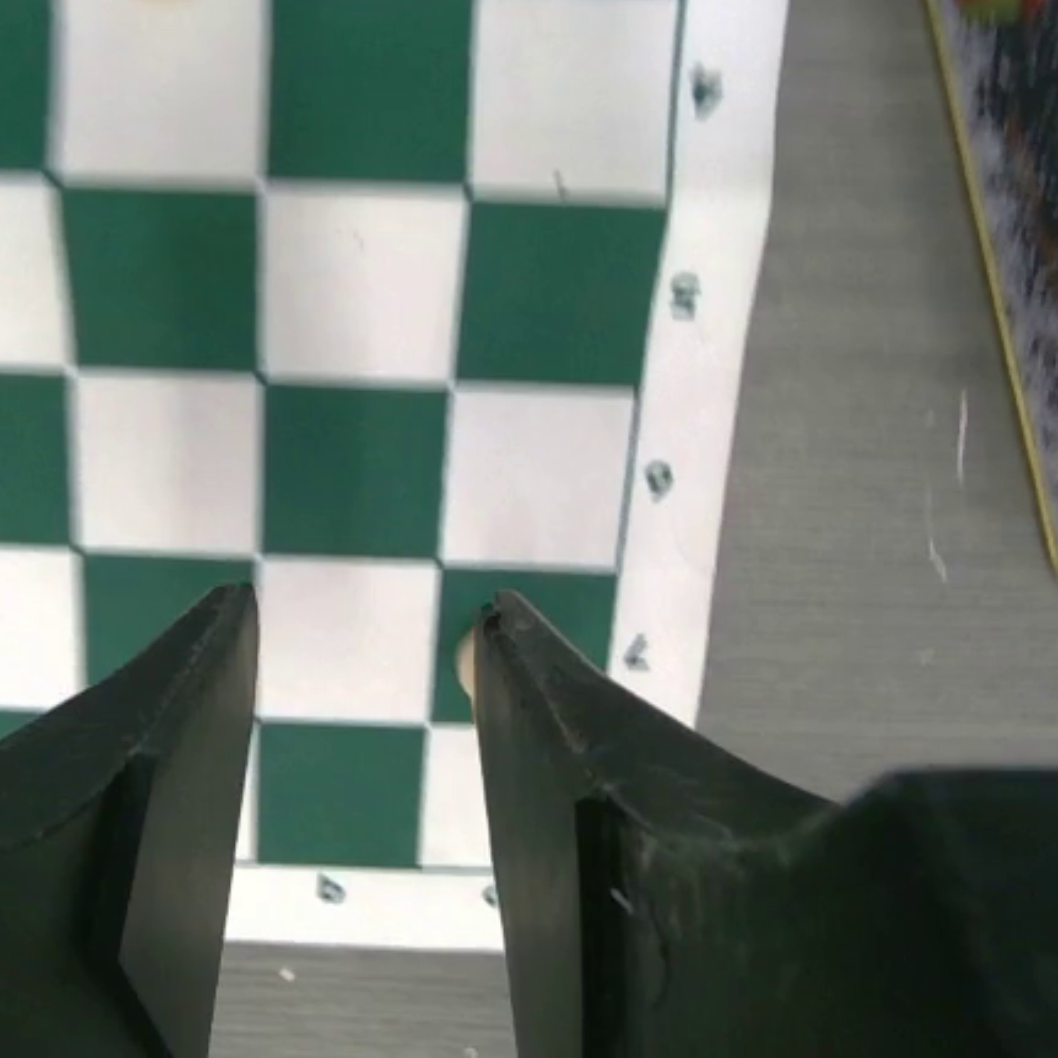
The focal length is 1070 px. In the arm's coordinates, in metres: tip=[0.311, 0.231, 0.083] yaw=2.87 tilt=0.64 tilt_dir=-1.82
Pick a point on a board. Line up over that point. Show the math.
Board: at (288, 241)
Where the gripper would land: (369, 496)
Error right in the picture ≈ -0.015 m
Error up in the picture ≈ 0.050 m
Picture right, in the arm's axes = (cos(yaw), sin(yaw)) = (cos(2.87), sin(2.87)) = (-0.963, 0.268)
Picture up, in the arm's axes = (-sin(yaw), cos(yaw)) = (-0.268, -0.963)
Move = error right × picture right + error up × picture up = -0.015 × (-0.963, 0.268) + 0.050 × (-0.268, -0.963) = (0.001, -0.052) m
Target = tip + move = (0.311, 0.231) + (0.001, -0.052) = (0.312, 0.179) m
Distance to move = √(0.001² + (-0.052)²) = 0.052 m
Lined up already (within 0.02 m)? 0.052 ≥ 0.02, so no
